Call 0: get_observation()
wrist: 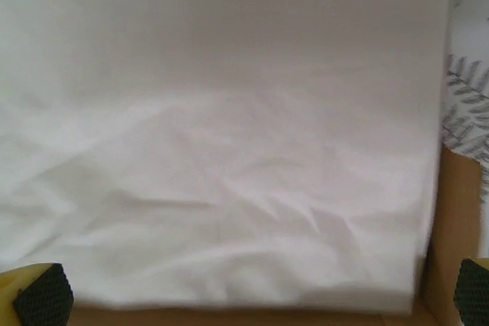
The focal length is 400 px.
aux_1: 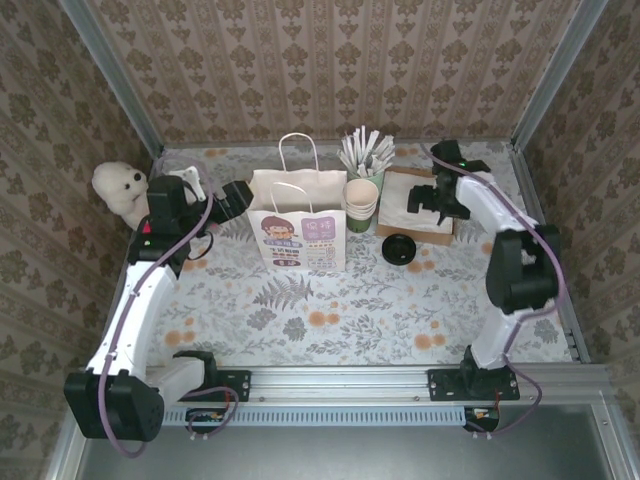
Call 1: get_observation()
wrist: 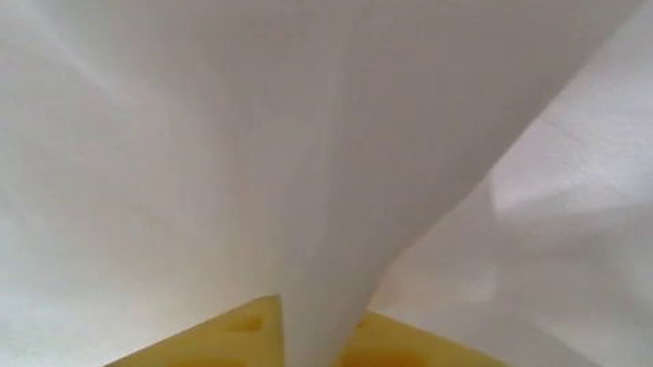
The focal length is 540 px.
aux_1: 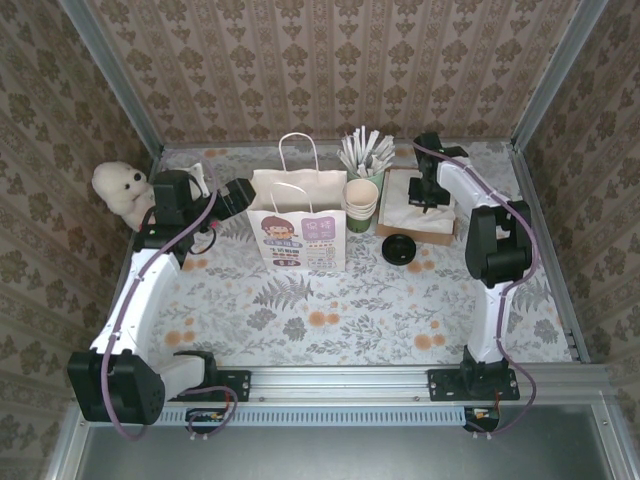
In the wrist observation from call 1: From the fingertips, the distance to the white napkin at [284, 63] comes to 5.2 cm.
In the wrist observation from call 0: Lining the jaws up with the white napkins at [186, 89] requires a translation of 2.7 cm left and 2.4 cm up.
